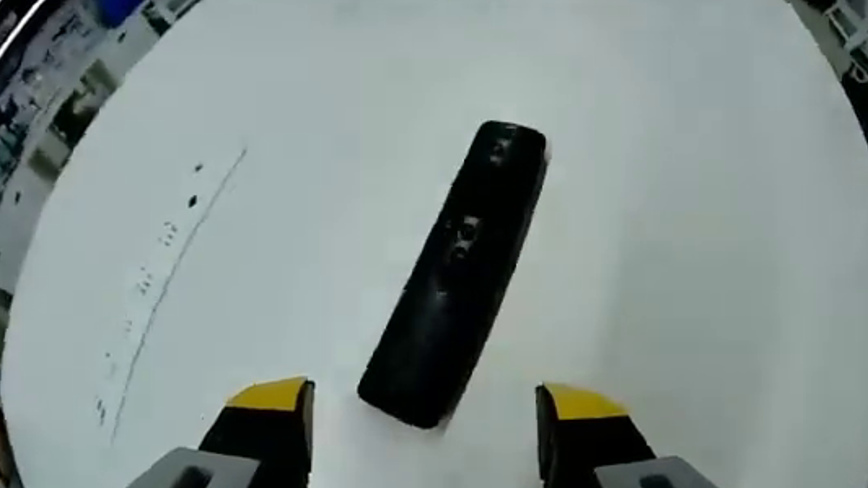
Input: Looking at the picture, what's the actual width of the long black remote control seen at (458, 270), in inches?
Output: For the long black remote control seen at (458, 270), the width is 1.6 in.
Input: Roughly how far is the white round table seen at (705, 153) from the long black remote control seen at (458, 270) in the actual scene, in inches?
Output: Straight-line distance, the white round table seen at (705, 153) to the long black remote control seen at (458, 270): 6.8 in.
